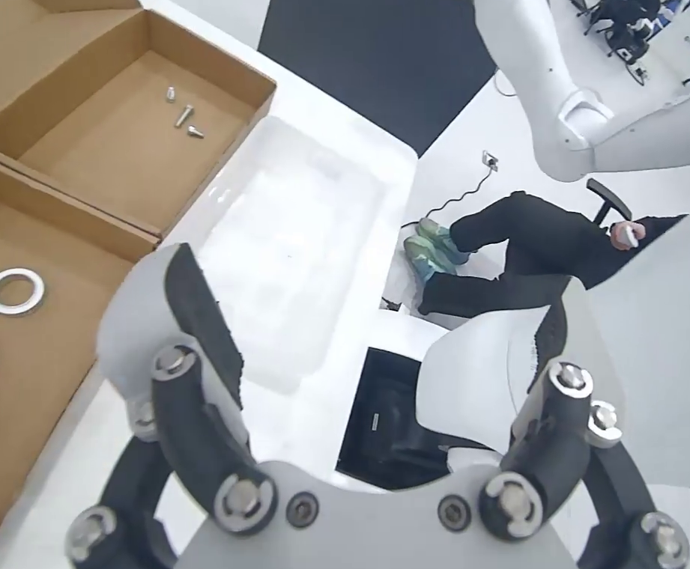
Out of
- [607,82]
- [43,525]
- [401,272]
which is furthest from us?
[607,82]

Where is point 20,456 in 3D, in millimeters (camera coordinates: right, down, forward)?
(-297, 157, 338)

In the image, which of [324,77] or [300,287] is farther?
[324,77]

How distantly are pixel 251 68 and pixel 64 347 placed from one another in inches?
17.56

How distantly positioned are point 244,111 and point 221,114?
0.04 metres

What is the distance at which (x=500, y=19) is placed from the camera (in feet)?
1.48

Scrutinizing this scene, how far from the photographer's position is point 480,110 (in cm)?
232.9

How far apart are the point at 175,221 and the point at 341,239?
0.24 m

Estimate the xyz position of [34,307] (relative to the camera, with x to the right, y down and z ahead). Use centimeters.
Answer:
(-31.7, 2.3, 37.9)

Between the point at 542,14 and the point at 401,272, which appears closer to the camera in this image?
the point at 542,14

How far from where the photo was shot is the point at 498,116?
241.2 cm

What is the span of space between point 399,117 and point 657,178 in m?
3.32

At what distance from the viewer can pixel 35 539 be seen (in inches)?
12.60

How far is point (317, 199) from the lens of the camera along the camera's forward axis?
58.1cm

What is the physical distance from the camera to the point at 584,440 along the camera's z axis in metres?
0.07

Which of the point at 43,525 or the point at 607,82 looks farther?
the point at 607,82

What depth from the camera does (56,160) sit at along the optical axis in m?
0.45

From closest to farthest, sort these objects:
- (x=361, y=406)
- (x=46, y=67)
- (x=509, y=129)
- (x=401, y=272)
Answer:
(x=46, y=67)
(x=361, y=406)
(x=401, y=272)
(x=509, y=129)

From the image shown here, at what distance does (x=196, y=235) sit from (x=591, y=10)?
5968 mm

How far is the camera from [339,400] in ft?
1.57

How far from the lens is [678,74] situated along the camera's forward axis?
14.971 ft

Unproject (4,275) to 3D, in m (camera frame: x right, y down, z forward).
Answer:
(-0.348, -0.008, 0.374)

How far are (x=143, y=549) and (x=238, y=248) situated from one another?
0.45 m
